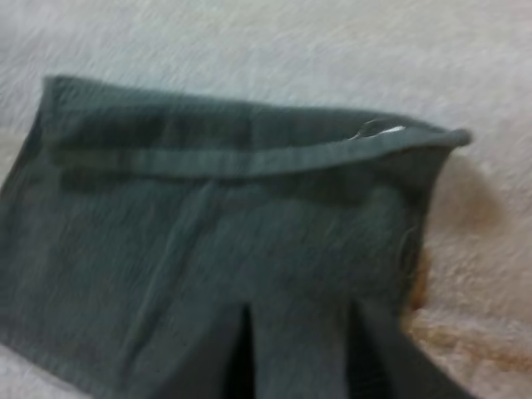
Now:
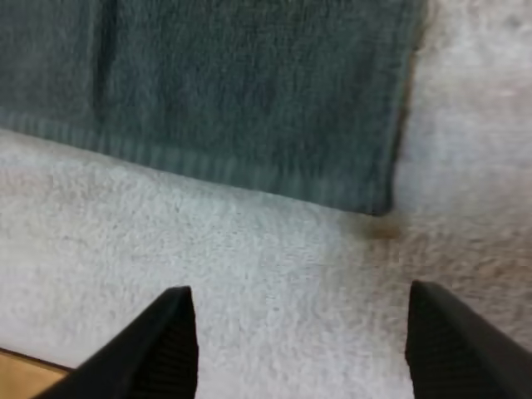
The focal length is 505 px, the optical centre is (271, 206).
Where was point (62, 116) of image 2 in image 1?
[86, 369]
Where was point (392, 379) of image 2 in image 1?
out of view
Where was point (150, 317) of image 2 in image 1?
on the gripper
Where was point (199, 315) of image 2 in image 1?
out of view
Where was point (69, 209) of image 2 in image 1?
out of view
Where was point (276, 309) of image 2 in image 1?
out of view
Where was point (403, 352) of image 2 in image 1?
out of view
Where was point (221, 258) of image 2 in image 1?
out of view
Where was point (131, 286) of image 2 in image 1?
out of view
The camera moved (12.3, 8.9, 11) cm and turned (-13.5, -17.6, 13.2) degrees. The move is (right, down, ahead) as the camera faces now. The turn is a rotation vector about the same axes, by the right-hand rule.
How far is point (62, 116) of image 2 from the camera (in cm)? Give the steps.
Match in image 1: (86, 369)
Lens distortion: small
Corrected for the turn = (86, 369) rotated by (13.5, 17.6, -13.2) degrees = (277, 257)
Disparity in x = 277 - 62 = 215 px
Pixels from centre = 277 - 271 = 6 px
Depth = (focal length * move right - pixels from centre * move ahead) / disparity = (505 * 12.3 - 6 * 11) / 215 = (6211.5 - 66) / 215 = 6145.5 / 215 = 28.6 cm
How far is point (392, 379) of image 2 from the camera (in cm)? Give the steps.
Match in image 1: out of view, so can't triangulate
Depth: about 19.9 cm
